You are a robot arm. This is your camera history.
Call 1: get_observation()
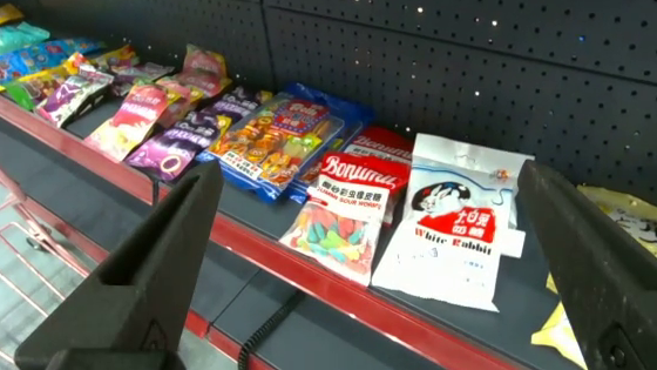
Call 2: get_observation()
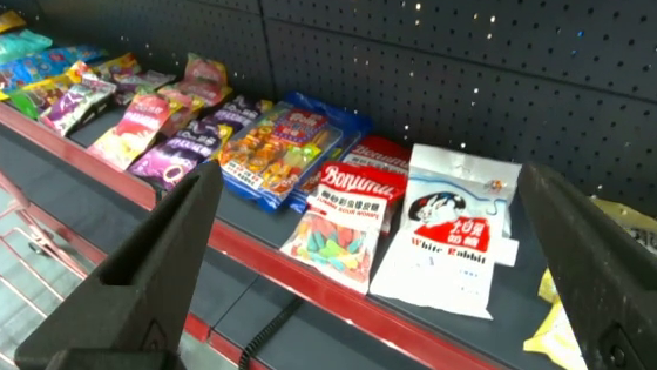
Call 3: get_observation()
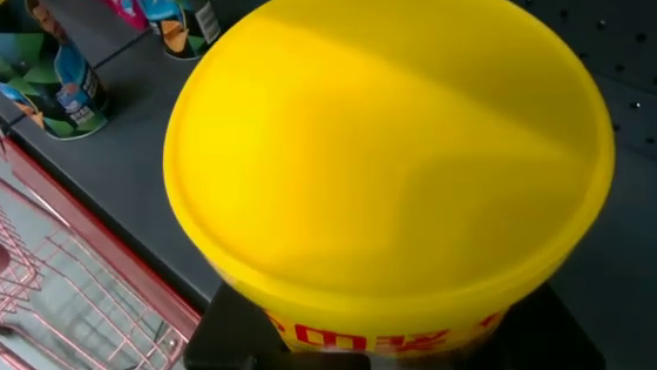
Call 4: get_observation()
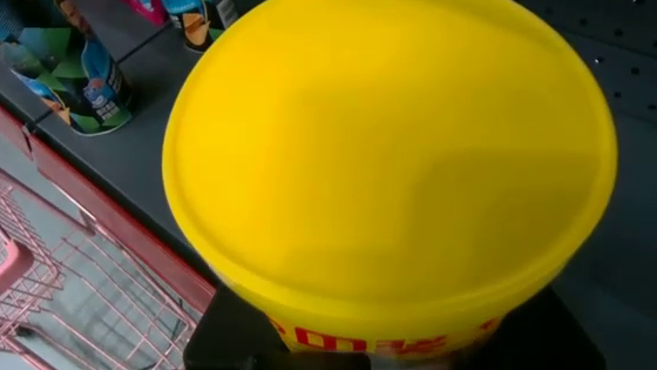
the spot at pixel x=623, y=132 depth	29.8 cm.
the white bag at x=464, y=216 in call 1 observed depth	45.6 cm.
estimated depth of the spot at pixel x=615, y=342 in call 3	23.0 cm.
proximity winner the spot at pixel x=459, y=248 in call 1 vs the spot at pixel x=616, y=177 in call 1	The spot at pixel x=459, y=248 in call 1.
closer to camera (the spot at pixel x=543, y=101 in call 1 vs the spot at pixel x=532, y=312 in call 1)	The spot at pixel x=532, y=312 in call 1.
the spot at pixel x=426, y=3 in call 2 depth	51.1 cm.
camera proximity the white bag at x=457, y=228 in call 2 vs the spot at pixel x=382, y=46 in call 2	The white bag at x=457, y=228 in call 2.
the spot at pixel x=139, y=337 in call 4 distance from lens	116.3 cm.
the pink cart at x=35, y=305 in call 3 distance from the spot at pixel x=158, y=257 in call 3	125.3 cm.
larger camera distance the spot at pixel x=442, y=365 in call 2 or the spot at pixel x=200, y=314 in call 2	The spot at pixel x=200, y=314 in call 2.
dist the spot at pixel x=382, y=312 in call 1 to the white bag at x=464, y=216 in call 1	14.7 cm.
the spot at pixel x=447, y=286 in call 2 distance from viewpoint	44.5 cm.
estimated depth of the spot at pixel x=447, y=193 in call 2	50.4 cm.
